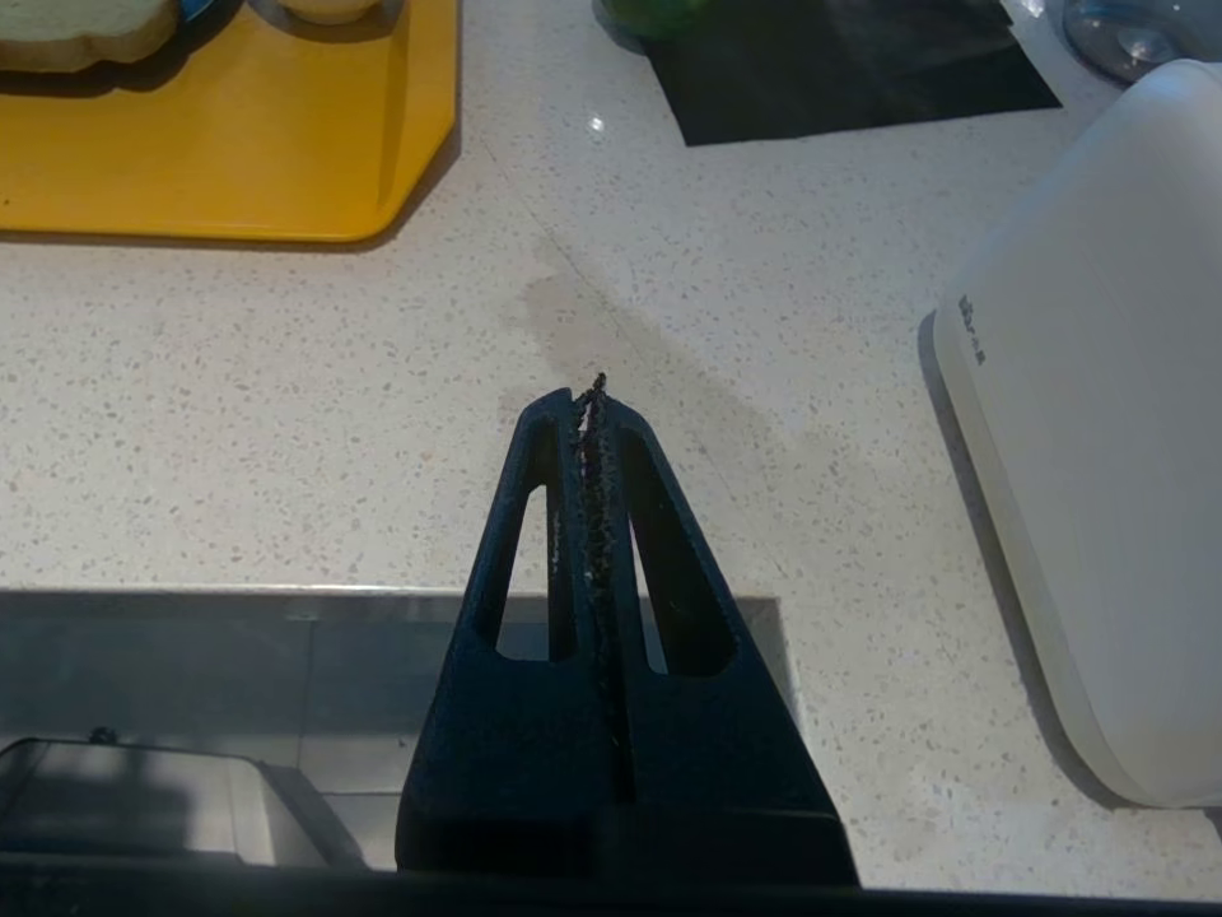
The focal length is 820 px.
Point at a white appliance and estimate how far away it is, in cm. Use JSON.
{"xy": [1122, 326], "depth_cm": 27.7}
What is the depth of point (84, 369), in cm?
36.3
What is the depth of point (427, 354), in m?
0.381
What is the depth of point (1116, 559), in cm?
27.9
